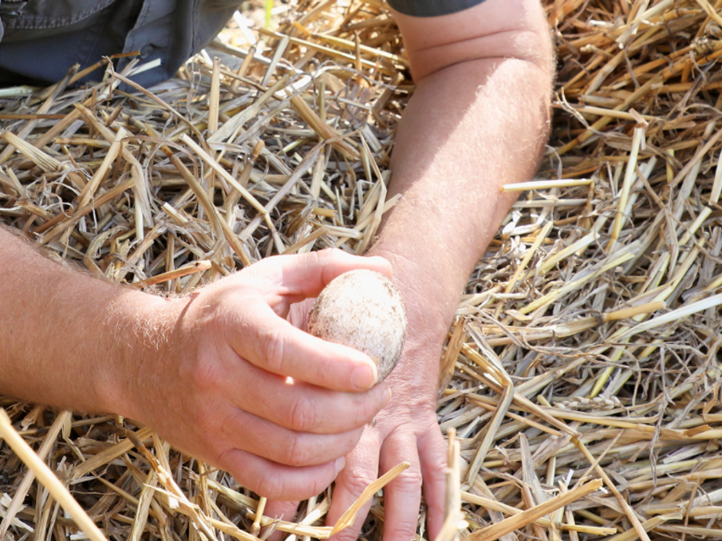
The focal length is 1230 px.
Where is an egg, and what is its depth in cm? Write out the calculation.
Pixel: (361, 317)
Edges: (324, 286), (401, 350)
Span in the image = sqrt((401 - 324)^2 + (350 - 286)^2) = 100 px
Physical span: about 6.2 cm
Distance from the camera = focal length * physical span / span in the image = 1230 * 6.2 / 100 = 76.3 cm
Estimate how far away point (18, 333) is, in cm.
85.8
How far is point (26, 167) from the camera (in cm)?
103.4
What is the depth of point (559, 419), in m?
1.004
